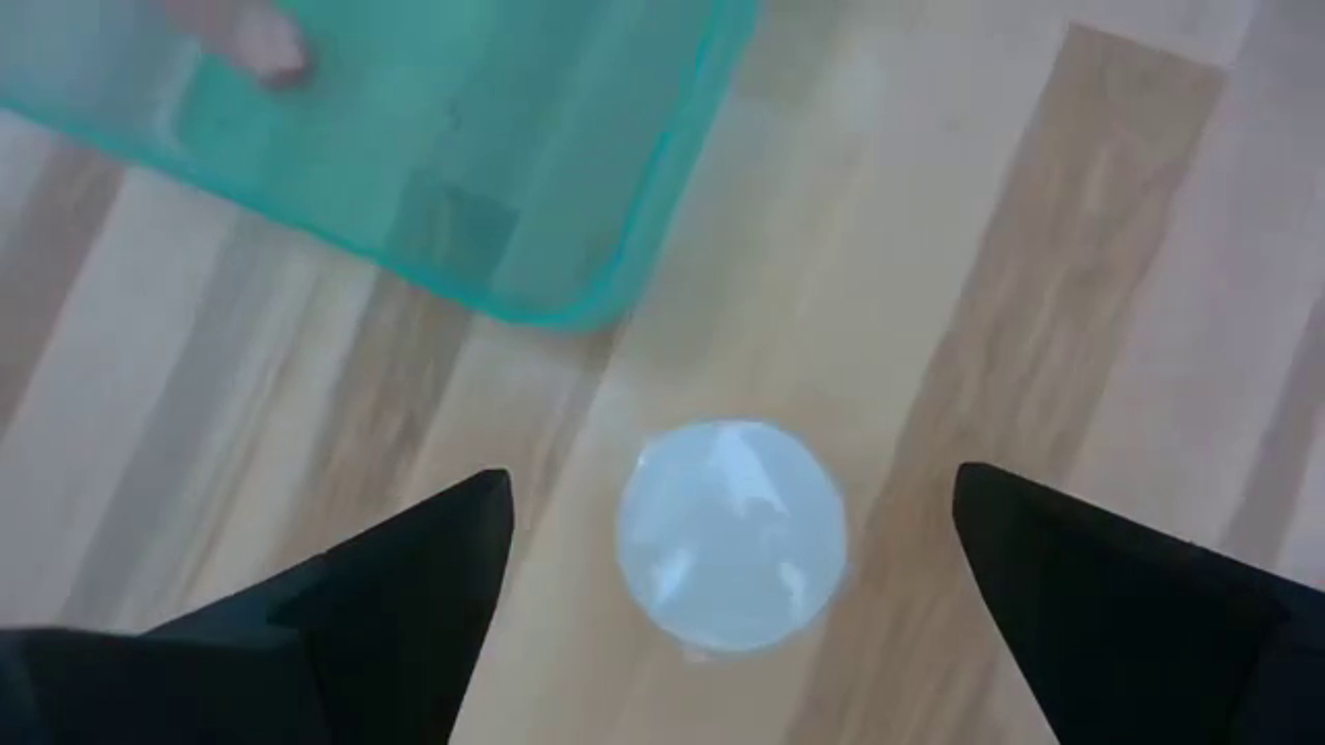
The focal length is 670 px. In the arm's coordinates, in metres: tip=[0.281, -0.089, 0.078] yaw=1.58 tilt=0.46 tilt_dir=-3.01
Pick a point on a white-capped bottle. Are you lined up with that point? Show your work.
White-capped bottle: pixel (729, 537)
Where the gripper would land: (727, 487)
Error right in the image ~ 0.001 m
Error up in the image ~ -0.010 m
Image right, in the arm's axes = (cos(yaw), sin(yaw)) = (cos(1.58), sin(1.58)) = (-0.009, 1.000)
Image up, in the arm's axes = (-sin(yaw), cos(yaw)) = (-1.000, -0.009)
Move = error right * image right + error up * image up = 0.001 * (-0.009, 1.000) + (-0.010) * (-1.000, -0.009) = (0.010, 0.001) m
New position = tip + move = (0.281, -0.089) + (0.010, 0.001) = (0.291, -0.088) m
Distance to move = sqrt(0.010**2 + 0.001**2) = 0.010 m
Lined up (within 0.02 m)? 0.010 < 0.02, so yes
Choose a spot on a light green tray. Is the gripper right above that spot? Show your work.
Light green tray: pixel (396, 145)
Where the gripper would land: (727, 487)
Error right in the image ~ -0.104 m
Error up in the image ~ 0.105 m
Image right, in the arm's axes = (cos(yaw), sin(yaw)) = (cos(1.58), sin(1.58)) = (-0.009, 1.000)
Image up, in the arm's axes = (-sin(yaw), cos(yaw)) = (-1.000, -0.009)
Move = error right * image right + error up * image up = -0.104 * (-0.009, 1.000) + 0.105 * (-1.000, -0.009) = (-0.104, -0.105) m
New position = tip + move = (0.281, -0.089) + (-0.104, -0.105) = (0.177, -0.194) m
Distance to move = sqrt((-0.104)**2 + (-0.105)**2) = 0.148 m
Lined up (within 0.02 m)? 0.148 >= 0.02, so no
